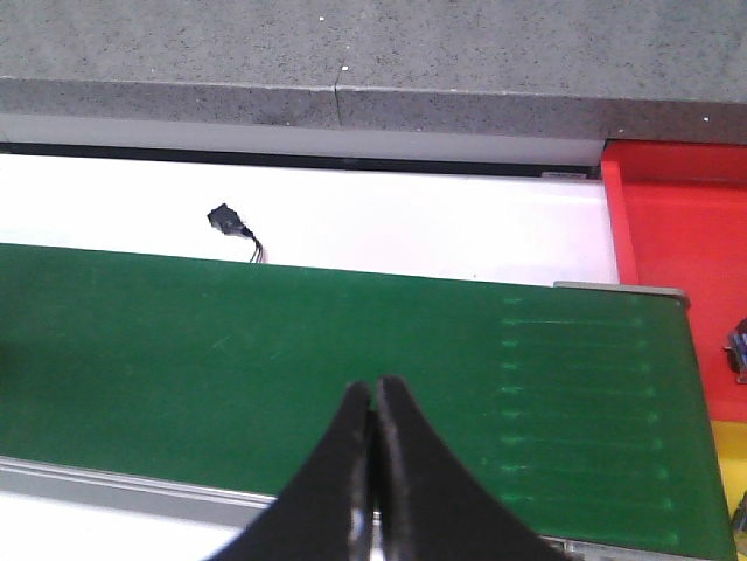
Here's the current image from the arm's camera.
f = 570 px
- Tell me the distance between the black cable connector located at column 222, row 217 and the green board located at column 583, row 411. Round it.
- The distance from the black cable connector located at column 222, row 217 to the green board located at column 583, row 411 is 33 centimetres.
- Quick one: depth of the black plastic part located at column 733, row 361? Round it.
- The camera is separated from the black plastic part located at column 733, row 361 by 38 centimetres.
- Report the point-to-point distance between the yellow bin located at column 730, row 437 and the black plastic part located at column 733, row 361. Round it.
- Straight-line distance, the yellow bin located at column 730, row 437 to the black plastic part located at column 733, row 361: 6 centimetres.
